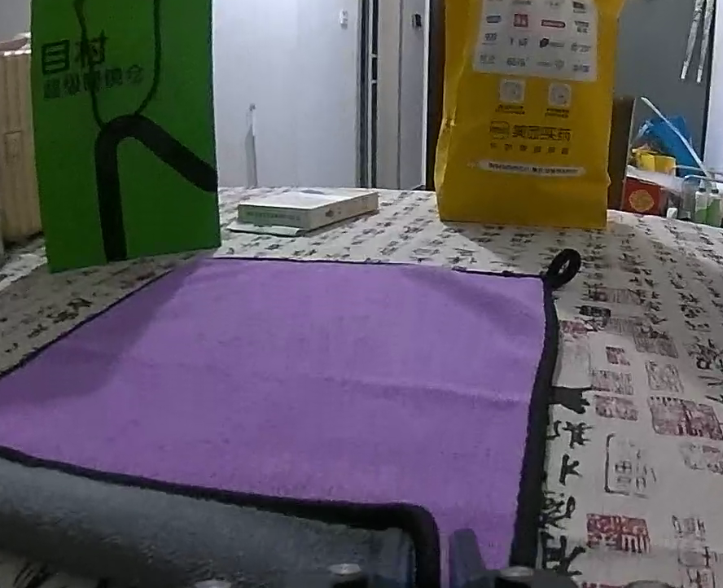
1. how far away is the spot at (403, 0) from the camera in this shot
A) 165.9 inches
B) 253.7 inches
A
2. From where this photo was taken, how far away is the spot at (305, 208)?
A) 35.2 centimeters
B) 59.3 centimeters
B
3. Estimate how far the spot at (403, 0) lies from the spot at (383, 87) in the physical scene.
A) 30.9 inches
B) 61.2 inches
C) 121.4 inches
A
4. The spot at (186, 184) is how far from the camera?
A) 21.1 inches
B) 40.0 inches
A
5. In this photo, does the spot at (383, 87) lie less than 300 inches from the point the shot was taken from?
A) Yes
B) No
A
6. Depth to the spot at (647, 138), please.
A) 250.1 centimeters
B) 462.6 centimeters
A
